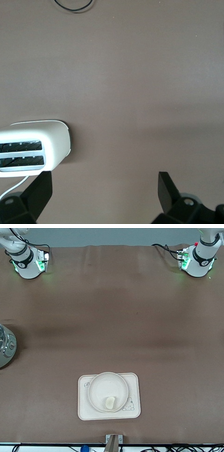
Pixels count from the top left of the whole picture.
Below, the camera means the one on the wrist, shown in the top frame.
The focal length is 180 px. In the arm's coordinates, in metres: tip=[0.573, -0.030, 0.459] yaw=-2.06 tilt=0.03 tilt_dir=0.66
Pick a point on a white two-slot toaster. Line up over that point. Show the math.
White two-slot toaster: pixel (24, 149)
Spot straight below the gripper: (117, 122)
Error right in the picture ≈ -0.264 m
Error up in the picture ≈ -0.059 m
Picture right, in the arm's axes = (cos(yaw), sin(yaw)) = (cos(-2.06), sin(-2.06)) = (-0.470, -0.883)
Picture up, in the arm's axes = (-sin(yaw), cos(yaw)) = (0.883, -0.470)
Move = error right × picture right + error up × picture up = -0.264 × (-0.470, -0.883) + (-0.059) × (0.883, -0.470) = (0.072, 0.261) m
Goal = tip + move = (0.573, -0.030) + (0.072, 0.261) = (0.645, 0.231) m
Distance to move = √(0.072² + 0.261²) = 0.271 m
Lined up before the move (within 0.02 m)? 0.271 ≥ 0.02, so no
